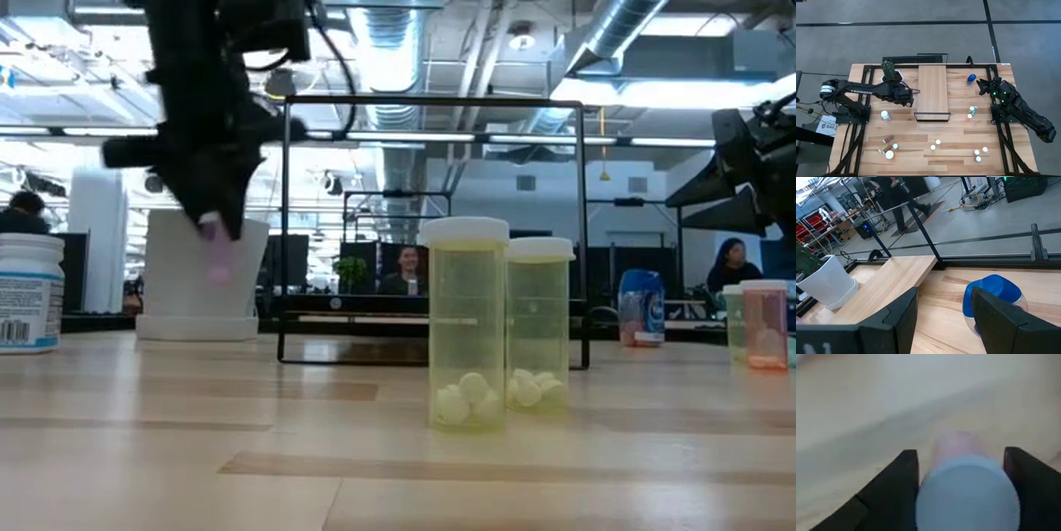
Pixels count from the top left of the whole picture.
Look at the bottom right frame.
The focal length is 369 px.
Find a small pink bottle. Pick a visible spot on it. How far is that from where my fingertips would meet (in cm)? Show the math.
Where the fingertips would meet: at (958, 467), depth ≈ 11.0 cm
Small pink bottle: at (967, 506), depth ≈ 8.9 cm
Forward = object depth − fingertip depth = 8.9 − 11.0 = -2.1 cm
Right of the fingertips ≈ 0.0 cm
Down from the fingertips ≈ 0.6 cm
Straight-line distance = √(forward² + right² + down²) = √((-2.1)² + 0.0² + 0.6²) = 2.2 cm
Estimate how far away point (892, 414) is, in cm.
21.0
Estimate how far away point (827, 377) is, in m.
0.210
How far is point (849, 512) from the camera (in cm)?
6.8
